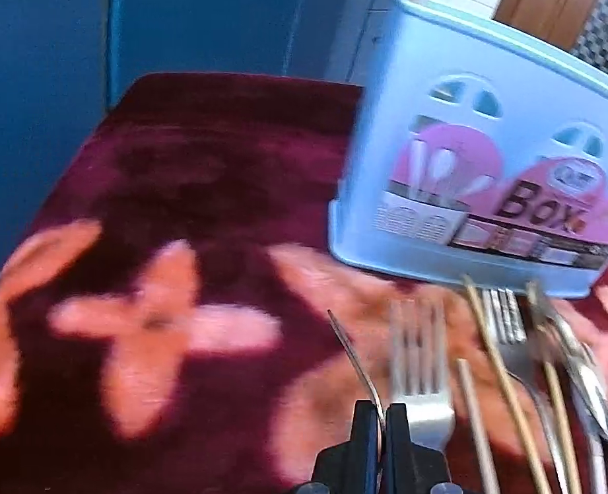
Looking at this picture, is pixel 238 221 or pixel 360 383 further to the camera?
pixel 238 221

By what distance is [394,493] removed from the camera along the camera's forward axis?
2.87 inches

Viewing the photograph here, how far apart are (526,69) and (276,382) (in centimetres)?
16.6

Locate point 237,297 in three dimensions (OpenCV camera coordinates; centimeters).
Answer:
(-3.2, 2.3, 19.0)

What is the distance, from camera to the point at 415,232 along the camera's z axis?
205 mm

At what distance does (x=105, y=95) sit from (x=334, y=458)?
596 mm

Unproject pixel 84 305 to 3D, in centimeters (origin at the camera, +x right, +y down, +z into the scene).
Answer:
(-10.5, 2.3, 17.1)

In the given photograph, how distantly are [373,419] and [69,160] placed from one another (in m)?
0.57

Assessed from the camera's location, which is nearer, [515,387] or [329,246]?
[515,387]

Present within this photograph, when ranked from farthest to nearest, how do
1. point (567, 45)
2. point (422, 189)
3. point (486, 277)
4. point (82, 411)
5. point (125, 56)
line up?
point (567, 45) > point (125, 56) > point (486, 277) > point (422, 189) > point (82, 411)

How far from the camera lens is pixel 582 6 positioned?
0.99m

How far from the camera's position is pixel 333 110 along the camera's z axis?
371mm

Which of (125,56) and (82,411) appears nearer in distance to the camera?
(82,411)

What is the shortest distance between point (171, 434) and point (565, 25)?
1.58 meters

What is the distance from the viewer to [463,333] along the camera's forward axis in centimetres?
19.2

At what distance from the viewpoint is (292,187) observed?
10.58 inches

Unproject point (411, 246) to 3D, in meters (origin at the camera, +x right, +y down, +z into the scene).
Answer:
(0.057, -0.001, 0.211)

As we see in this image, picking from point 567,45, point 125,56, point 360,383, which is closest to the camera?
point 360,383

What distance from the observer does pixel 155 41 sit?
1.765 feet

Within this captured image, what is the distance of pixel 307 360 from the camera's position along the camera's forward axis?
0.555 ft

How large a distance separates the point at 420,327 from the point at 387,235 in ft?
0.17

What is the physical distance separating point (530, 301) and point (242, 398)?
0.571ft

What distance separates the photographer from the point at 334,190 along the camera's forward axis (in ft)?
0.90
